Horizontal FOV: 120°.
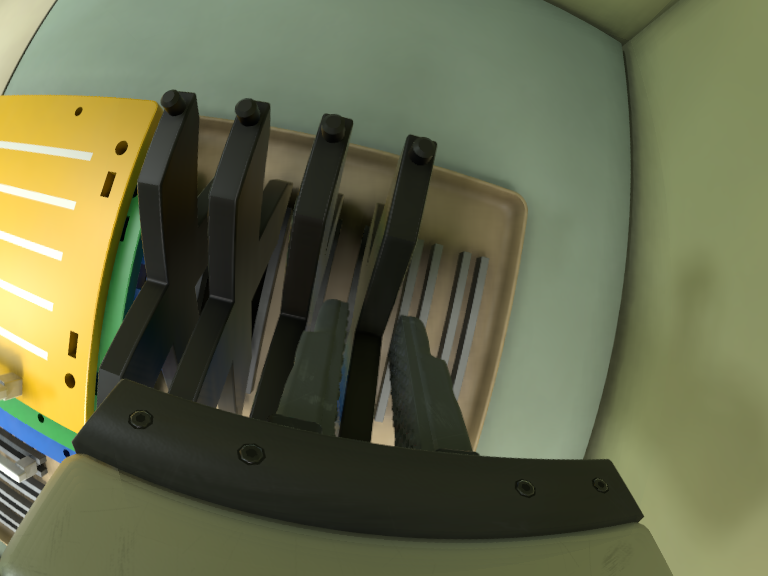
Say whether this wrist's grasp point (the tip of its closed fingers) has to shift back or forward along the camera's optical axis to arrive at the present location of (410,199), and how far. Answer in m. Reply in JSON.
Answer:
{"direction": "back", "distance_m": 0.027}

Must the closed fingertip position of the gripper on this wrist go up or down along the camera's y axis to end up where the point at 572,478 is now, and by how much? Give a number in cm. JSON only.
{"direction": "down", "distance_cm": 2.3}

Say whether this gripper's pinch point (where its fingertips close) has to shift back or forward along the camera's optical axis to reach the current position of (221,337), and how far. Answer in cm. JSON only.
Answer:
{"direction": "back", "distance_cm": 1.8}

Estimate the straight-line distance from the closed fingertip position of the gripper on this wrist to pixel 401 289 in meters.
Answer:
0.082

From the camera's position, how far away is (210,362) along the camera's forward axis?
125mm

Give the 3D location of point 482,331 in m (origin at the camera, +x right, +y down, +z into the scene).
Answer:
(0.066, 0.029, 0.237)

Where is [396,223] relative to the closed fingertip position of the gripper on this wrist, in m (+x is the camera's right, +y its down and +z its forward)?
(0.010, -0.039, -0.028)

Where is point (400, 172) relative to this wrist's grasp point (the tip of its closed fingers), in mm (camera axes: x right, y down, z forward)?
(12, -58, -27)

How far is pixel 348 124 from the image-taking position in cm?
12.2

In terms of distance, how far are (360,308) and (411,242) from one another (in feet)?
0.126

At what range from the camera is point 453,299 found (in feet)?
0.742

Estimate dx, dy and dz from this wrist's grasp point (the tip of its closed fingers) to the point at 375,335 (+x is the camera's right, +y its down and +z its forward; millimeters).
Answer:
(3, 3, -1)

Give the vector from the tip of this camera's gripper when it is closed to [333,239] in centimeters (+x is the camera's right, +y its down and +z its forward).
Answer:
(-2.4, -4.6, 6.4)

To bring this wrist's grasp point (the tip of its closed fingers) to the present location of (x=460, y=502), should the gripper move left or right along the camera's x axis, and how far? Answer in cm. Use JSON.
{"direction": "right", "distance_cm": 1.9}

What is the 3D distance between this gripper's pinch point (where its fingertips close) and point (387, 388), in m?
0.080

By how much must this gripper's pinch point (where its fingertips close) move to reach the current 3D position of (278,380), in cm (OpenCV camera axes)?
(-3.3, 1.7, -2.5)

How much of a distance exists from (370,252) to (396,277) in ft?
0.149

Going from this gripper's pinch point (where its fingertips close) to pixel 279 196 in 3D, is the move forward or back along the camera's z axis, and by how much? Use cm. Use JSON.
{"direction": "forward", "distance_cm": 3.5}

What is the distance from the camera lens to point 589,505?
0.056 meters

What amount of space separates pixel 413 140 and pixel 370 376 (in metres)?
0.090
